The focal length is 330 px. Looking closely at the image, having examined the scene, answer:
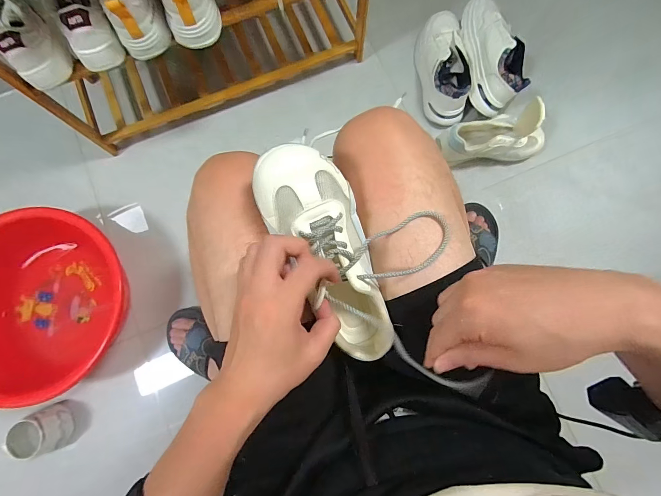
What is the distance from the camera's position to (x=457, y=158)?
2.549 feet

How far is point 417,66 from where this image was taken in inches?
34.36

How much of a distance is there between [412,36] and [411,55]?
0.046 metres

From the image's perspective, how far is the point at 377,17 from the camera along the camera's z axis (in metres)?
0.975

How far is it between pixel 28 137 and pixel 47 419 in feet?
3.537

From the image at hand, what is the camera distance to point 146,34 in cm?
57.1

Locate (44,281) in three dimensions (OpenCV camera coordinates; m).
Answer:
(-0.695, 0.083, 0.802)

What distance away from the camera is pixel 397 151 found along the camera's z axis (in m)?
0.368

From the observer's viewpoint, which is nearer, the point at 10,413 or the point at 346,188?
the point at 346,188

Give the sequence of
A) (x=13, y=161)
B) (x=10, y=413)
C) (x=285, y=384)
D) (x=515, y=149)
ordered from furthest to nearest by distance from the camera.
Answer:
(x=13, y=161) → (x=10, y=413) → (x=515, y=149) → (x=285, y=384)

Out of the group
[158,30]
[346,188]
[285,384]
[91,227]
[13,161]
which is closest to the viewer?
[285,384]

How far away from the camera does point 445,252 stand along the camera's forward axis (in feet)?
1.164

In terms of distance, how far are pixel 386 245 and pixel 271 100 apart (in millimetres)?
646

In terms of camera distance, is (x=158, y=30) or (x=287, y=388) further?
(x=158, y=30)

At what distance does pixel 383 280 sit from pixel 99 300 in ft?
2.397

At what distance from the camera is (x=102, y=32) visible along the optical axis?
1.844 ft

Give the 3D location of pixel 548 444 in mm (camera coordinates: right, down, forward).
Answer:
(226, 204, 342)

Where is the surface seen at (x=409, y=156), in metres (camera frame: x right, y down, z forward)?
(0.087, -0.100, 0.366)

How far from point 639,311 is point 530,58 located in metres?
1.820

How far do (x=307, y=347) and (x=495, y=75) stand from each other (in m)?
0.776

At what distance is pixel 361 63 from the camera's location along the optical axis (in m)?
0.905

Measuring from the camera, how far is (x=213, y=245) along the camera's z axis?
37.2 centimetres

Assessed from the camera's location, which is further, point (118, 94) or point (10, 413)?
point (10, 413)
